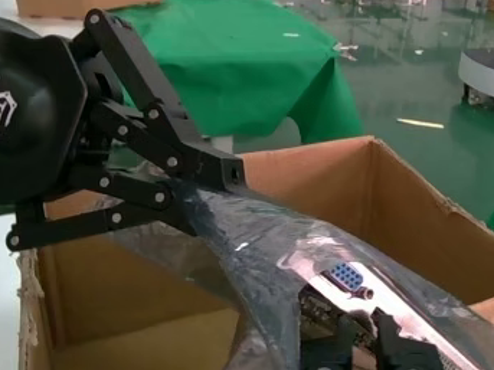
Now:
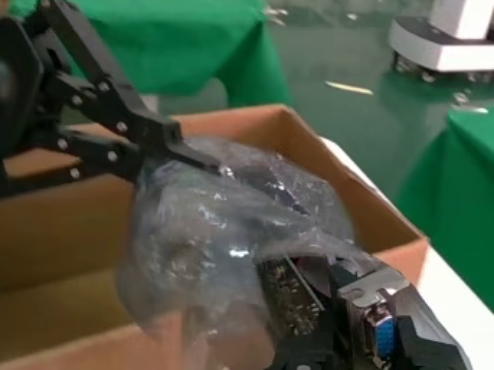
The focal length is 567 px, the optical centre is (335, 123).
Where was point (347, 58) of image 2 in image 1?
[416, 93]
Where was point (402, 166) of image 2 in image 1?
[486, 200]
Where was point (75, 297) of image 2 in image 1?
[162, 346]
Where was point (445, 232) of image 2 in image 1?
out of view
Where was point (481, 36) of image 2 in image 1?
out of view
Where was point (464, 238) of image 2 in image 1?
out of view
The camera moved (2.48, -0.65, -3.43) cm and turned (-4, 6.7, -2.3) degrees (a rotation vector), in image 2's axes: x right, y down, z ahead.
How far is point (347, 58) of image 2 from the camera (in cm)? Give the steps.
In image 1: (416, 93)
Lens distortion: small
Without the rotation = (416, 93) rotated by (4, -6.7, 2.3) degrees = (351, 56)
Disparity in x = 351 - 347 = 4 px, too small to triangulate
Depth ≈ 335.0 cm
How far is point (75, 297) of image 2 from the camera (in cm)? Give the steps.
In image 1: (162, 346)
Lens distortion: small
Without the rotation = (162, 346) rotated by (4, -6.7, 2.3) degrees = (83, 302)
Disparity in x = 83 - 75 = 8 px, too small to triangulate
Depth ≈ 52.5 cm
